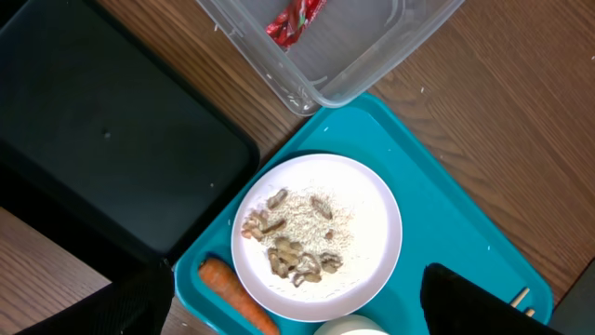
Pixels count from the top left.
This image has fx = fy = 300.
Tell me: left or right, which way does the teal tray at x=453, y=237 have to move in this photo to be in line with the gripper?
Left

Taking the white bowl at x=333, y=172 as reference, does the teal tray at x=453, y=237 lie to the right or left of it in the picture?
Right

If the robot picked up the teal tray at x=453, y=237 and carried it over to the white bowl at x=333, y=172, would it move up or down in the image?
Up

